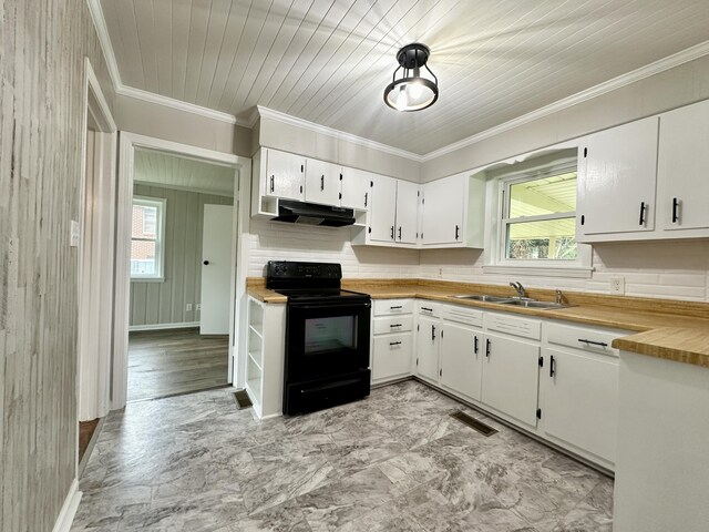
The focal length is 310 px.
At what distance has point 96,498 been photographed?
1.45 meters

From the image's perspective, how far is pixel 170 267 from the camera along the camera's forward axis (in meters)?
4.98

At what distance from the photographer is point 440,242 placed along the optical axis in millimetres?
3264

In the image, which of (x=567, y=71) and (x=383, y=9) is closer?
(x=383, y=9)

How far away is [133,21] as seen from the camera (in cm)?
167

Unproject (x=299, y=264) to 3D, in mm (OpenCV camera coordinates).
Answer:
(-524, -16, 2920)

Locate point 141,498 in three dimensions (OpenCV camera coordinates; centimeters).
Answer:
(-102, 111, 146)

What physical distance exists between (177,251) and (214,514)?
4516 mm

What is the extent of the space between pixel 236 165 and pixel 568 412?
312 cm

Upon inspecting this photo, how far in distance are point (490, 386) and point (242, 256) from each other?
2.32m

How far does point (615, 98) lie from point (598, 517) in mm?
2442

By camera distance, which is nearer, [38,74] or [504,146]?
[38,74]

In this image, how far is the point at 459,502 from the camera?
150cm

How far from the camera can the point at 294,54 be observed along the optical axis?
6.23 feet

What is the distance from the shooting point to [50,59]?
41.9 inches

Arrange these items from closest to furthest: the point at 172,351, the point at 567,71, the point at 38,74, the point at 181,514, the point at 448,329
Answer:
the point at 38,74 < the point at 181,514 < the point at 567,71 < the point at 448,329 < the point at 172,351

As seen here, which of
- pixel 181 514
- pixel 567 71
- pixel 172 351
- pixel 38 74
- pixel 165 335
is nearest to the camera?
pixel 38 74

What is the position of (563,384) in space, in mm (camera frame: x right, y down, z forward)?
(1280, 723, 1875)

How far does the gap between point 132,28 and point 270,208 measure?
1395 mm

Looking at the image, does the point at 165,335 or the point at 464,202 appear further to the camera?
the point at 165,335

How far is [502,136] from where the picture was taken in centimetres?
277

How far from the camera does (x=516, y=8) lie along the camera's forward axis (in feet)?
4.95

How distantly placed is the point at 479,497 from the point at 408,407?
95cm
